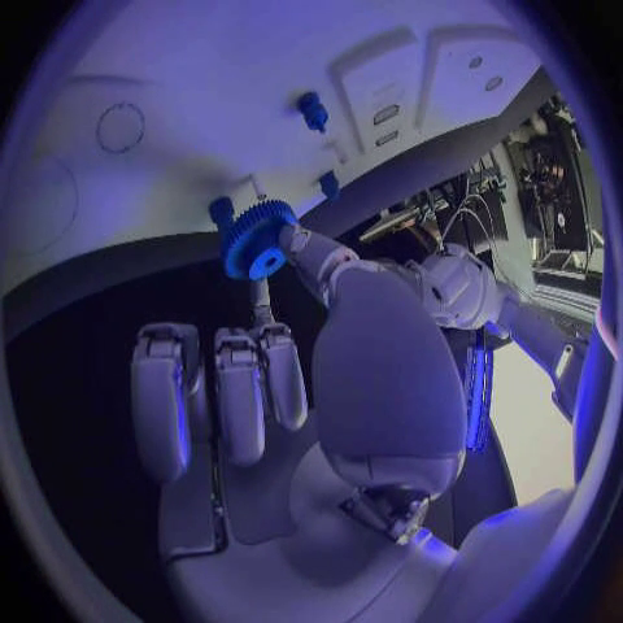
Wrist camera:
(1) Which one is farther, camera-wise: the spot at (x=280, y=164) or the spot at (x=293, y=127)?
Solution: spot at (x=280, y=164)
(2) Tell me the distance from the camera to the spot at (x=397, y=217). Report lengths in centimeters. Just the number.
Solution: 128.0
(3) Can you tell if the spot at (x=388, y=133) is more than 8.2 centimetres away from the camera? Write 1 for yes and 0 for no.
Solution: 1
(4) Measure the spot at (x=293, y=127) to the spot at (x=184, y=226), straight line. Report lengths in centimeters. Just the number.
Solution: 11.6
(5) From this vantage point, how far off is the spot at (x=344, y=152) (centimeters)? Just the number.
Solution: 14.7
